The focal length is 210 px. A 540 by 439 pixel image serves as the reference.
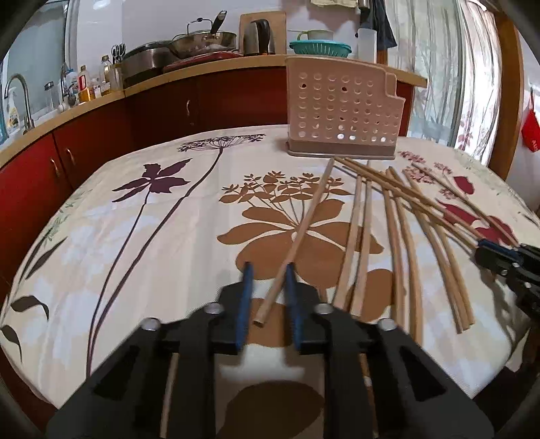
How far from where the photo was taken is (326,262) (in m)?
0.14

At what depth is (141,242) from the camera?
0.16 meters

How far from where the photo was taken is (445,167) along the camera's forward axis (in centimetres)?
28.5

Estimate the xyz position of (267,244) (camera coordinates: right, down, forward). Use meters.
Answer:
(-0.002, 0.020, 0.159)

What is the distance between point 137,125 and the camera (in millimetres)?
693

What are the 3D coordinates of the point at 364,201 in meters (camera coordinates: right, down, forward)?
(0.099, -0.017, 0.201)

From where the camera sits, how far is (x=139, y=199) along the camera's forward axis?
22.1cm

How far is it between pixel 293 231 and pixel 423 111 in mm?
1544

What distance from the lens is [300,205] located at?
0.20 metres

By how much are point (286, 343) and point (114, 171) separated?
40.5 cm

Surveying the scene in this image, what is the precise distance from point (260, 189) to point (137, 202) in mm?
150

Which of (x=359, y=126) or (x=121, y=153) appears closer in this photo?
(x=359, y=126)

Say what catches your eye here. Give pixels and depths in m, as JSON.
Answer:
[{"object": "floral table", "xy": [142, 236], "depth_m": 0.169}, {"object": "perforated utensil holder", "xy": [341, 111], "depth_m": 0.247}]

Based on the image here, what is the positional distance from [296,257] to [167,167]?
0.25m

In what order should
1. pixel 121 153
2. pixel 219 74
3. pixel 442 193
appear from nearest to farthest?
pixel 442 193, pixel 219 74, pixel 121 153

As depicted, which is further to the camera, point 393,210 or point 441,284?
point 393,210

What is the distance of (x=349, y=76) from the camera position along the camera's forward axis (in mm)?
212

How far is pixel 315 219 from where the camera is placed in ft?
0.59
